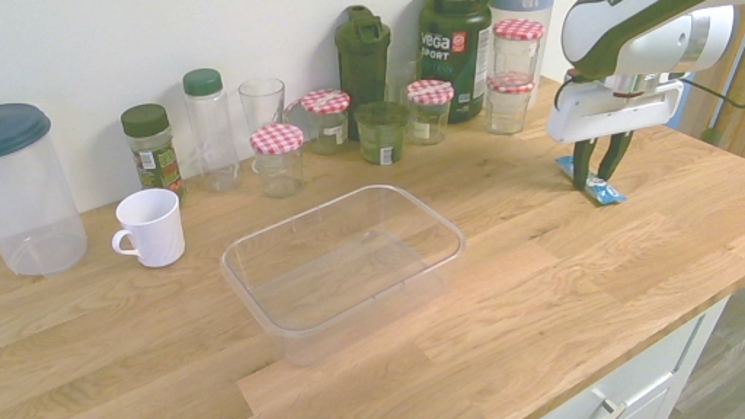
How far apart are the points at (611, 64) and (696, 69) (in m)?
0.108
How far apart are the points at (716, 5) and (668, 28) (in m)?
0.116
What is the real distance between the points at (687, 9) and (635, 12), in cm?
5.2
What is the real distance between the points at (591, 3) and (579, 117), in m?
0.195
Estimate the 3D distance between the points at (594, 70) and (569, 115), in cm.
13.8
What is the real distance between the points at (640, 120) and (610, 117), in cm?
5.7
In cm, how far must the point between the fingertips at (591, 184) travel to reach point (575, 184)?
3.2
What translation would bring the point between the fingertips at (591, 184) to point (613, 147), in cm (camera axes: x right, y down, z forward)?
1.7, -5.3, -3.3
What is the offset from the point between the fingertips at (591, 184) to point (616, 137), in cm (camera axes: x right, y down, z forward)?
1.6, -6.6, -4.3
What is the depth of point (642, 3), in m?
0.551
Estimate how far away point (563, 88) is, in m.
0.763
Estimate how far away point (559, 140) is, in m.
0.795
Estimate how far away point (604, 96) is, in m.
0.772
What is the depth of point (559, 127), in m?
0.783
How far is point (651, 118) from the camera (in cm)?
82.0
